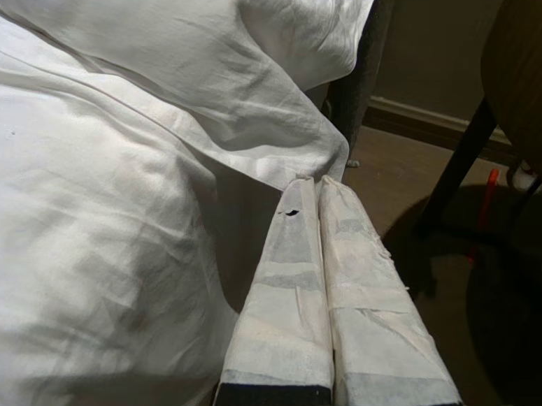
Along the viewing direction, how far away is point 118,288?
0.211m
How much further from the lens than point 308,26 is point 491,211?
0.557m
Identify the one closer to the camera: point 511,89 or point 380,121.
point 511,89
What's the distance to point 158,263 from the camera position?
0.232m
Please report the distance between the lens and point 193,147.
0.260m
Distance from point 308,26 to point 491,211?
0.694m
